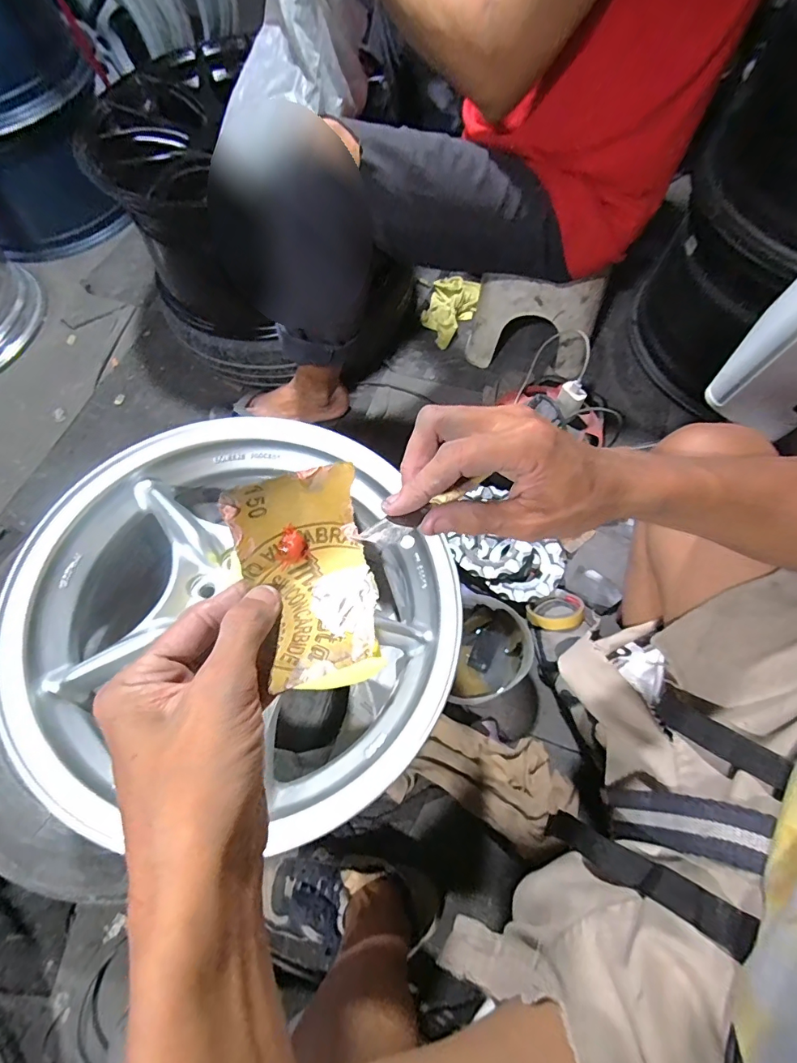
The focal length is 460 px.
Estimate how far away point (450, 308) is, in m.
0.97
